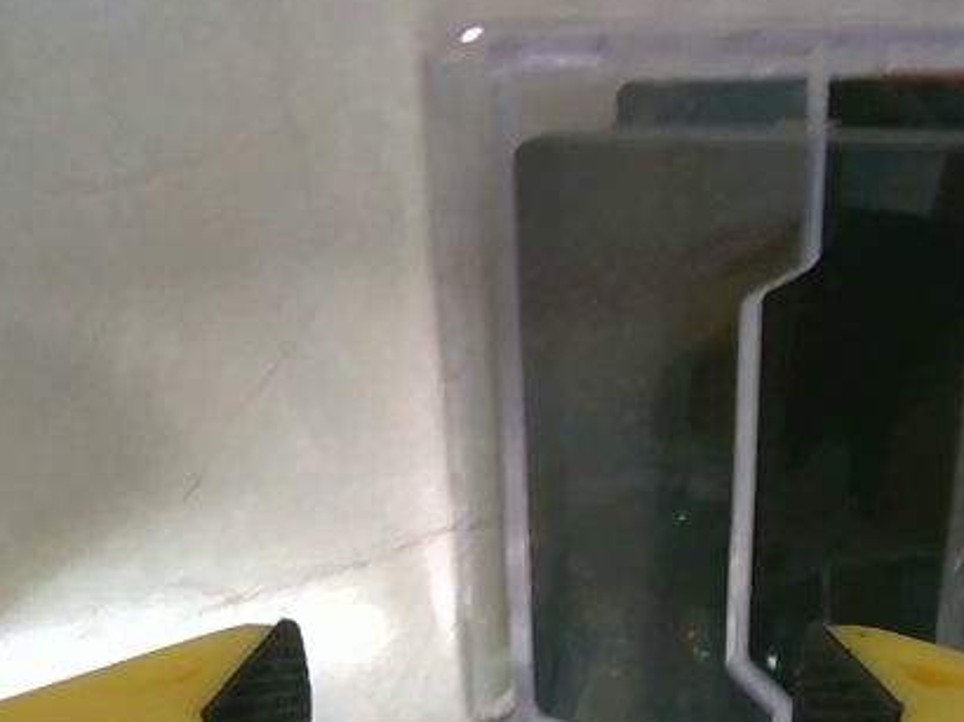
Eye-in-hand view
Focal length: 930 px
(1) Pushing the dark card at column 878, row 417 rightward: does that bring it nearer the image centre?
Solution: No.
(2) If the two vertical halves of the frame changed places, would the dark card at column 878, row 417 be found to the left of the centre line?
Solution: Yes.
